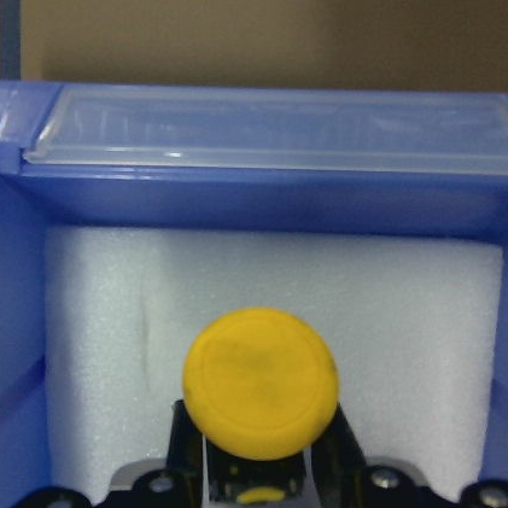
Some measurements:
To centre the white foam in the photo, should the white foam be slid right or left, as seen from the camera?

left

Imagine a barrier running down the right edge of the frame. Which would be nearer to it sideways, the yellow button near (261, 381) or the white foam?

the white foam

